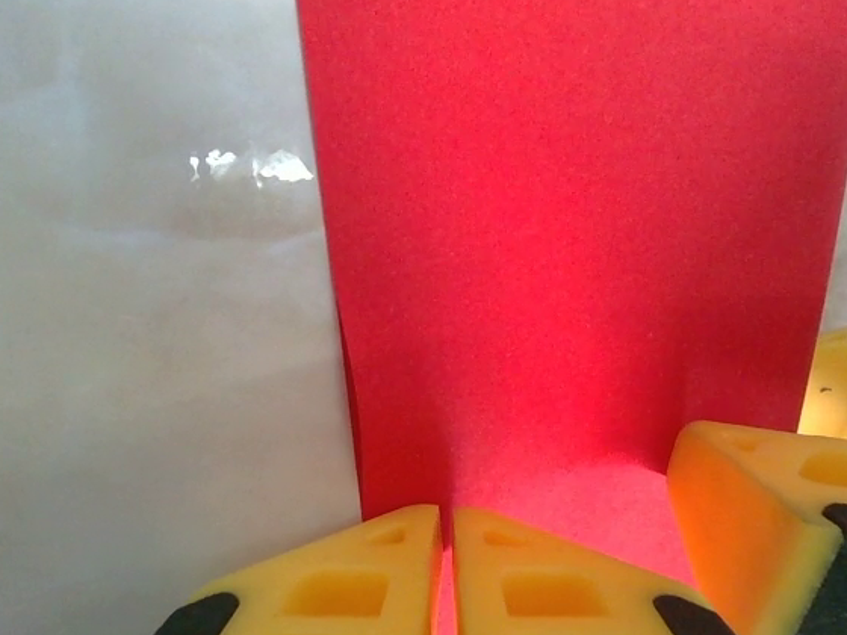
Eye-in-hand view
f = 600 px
The separation between the fingertips and the red sheet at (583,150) measures 6.2 cm.
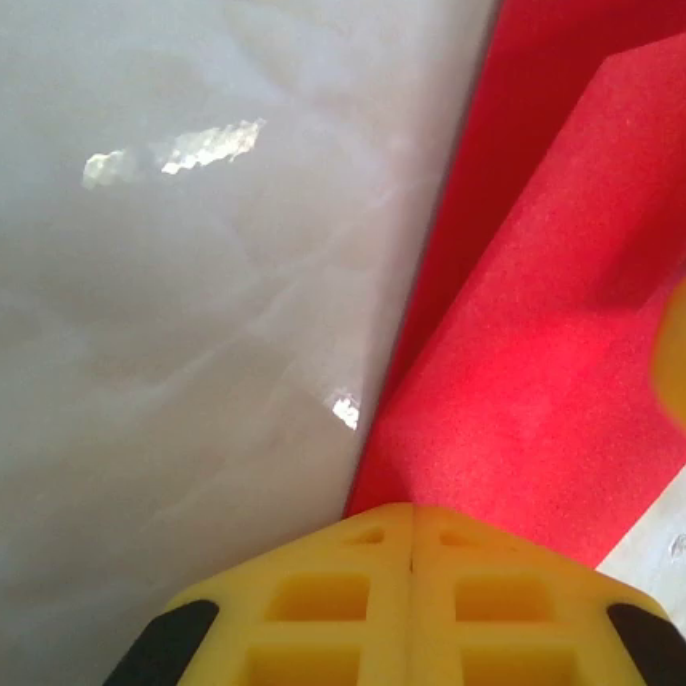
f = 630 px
The separation between the fingertips and the red paper sheet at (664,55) measures 8.5 cm.
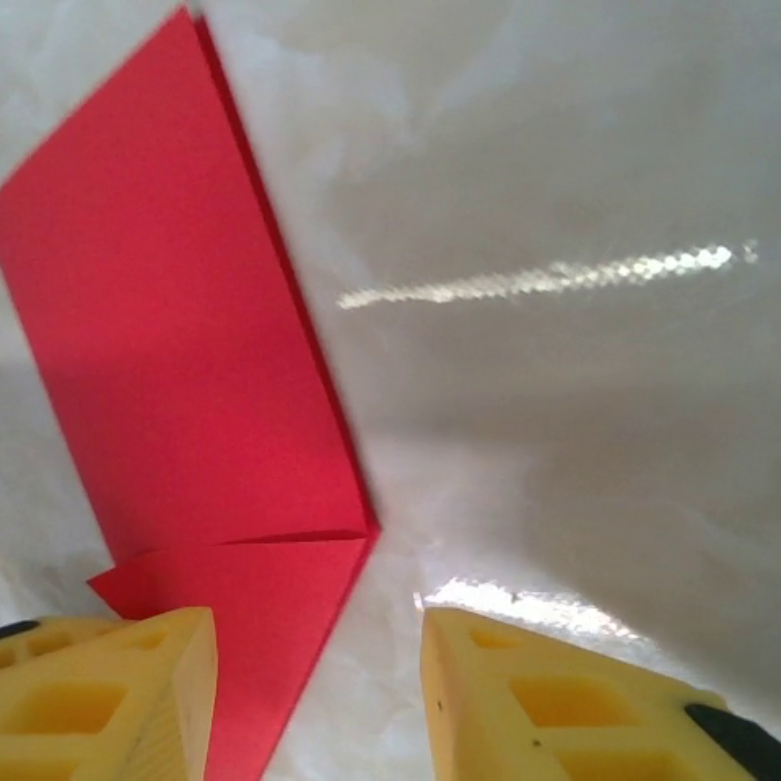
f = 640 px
The separation between the fingertips and the red paper at (137,243) measures 8.9 cm.
